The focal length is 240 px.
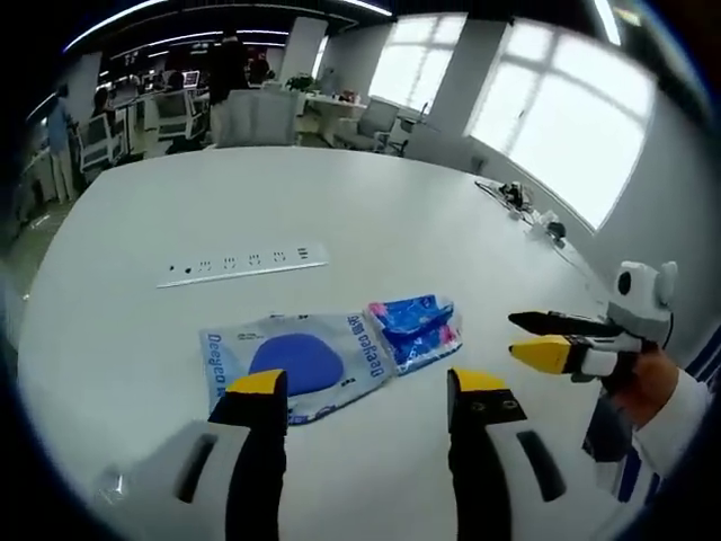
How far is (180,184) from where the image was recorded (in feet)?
1.44

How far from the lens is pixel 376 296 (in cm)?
37.2

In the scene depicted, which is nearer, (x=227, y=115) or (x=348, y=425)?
(x=348, y=425)

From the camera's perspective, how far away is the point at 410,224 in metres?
0.57

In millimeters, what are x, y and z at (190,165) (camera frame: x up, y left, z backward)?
(310, 529, -515)

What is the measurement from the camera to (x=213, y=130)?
165.8 centimetres

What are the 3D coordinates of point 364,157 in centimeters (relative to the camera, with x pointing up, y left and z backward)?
(43.9, 1.2, -86.7)

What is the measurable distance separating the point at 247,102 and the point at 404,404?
4.996 ft

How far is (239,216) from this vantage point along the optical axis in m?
0.41

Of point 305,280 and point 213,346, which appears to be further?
point 305,280

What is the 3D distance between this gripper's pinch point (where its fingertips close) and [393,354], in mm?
182

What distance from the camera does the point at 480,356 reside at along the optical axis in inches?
13.40

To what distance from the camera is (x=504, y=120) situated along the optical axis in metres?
1.77

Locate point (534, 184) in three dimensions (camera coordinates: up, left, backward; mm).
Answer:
(761, -1508, -1660)

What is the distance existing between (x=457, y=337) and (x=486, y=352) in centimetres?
6.4

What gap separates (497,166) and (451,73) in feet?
4.53

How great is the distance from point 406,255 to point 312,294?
0.714ft

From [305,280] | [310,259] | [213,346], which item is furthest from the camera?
[310,259]

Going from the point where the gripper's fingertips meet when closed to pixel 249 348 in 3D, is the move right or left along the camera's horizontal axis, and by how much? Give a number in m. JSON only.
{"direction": "left", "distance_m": 0.133}

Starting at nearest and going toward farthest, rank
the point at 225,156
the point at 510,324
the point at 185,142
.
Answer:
1. the point at 510,324
2. the point at 225,156
3. the point at 185,142

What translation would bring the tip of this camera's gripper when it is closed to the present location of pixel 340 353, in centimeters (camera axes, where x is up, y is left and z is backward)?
(-5.2, 3.0, -15.0)

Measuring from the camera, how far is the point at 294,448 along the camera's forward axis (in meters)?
0.19

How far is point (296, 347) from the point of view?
26.0 cm

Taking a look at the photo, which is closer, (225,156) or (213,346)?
(213,346)

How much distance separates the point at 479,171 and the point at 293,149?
208.3 centimetres

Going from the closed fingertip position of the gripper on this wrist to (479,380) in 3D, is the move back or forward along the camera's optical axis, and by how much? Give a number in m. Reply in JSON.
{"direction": "back", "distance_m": 0.038}

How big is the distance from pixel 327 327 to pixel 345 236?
0.22m
